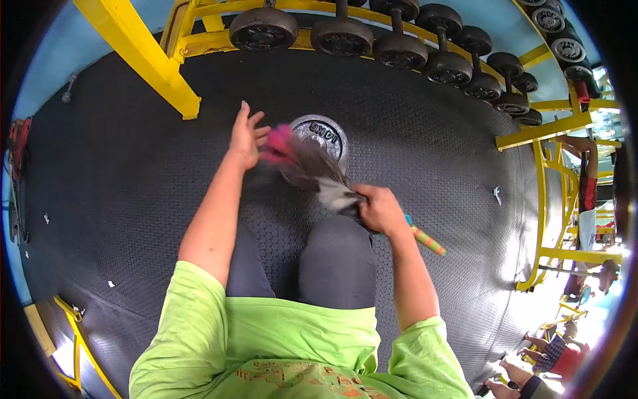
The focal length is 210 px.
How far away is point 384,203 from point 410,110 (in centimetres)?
60.5

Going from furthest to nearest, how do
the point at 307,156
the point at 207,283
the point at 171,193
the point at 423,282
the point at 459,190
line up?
1. the point at 459,190
2. the point at 171,193
3. the point at 307,156
4. the point at 423,282
5. the point at 207,283

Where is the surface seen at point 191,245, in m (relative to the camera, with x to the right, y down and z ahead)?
(-0.187, 0.076, 0.255)

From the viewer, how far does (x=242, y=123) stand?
1.150 feet

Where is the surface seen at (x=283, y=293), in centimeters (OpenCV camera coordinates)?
(-11.3, 33.4, 62.6)

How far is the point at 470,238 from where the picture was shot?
2.535 ft

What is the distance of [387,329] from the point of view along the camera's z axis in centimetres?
41.4

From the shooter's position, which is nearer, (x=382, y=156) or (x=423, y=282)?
(x=423, y=282)

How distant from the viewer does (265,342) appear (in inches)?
11.94

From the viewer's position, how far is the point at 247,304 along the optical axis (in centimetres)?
33.4

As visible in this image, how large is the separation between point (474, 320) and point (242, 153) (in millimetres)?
1461

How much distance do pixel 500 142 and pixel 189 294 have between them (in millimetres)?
1578

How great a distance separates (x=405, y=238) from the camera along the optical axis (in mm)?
326

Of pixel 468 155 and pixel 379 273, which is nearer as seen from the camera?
pixel 379 273

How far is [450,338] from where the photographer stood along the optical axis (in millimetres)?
763

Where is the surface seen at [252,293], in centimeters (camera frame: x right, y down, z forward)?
(-13.8, 21.3, 38.7)

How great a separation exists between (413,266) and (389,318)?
0.680 feet

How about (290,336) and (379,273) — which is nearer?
(290,336)

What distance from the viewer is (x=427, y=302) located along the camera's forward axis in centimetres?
29.8

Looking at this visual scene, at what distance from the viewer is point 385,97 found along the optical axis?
74.3 cm

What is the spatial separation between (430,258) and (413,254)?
1.723ft

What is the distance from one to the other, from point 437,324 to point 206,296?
0.372 meters

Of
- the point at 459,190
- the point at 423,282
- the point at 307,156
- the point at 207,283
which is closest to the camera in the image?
the point at 207,283
